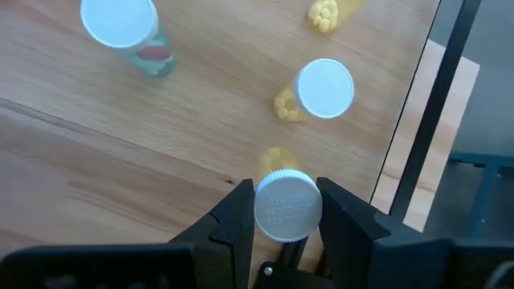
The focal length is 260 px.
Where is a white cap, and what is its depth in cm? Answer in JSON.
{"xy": [287, 196], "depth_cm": 9.4}
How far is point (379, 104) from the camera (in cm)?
18.6
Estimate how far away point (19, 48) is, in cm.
14.7
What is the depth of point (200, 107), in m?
0.165
